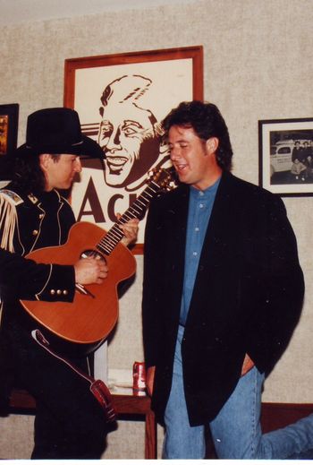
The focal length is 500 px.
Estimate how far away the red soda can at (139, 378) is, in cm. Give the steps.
Edges: (139, 361), (139, 391)
Actual size ≈ 16.3 cm
Size in pixels = 391 - 361 = 30 px
Distance from the camera = focal length × actual size / size in pixels = 500 × 16.3 / 30 = 271.7 cm
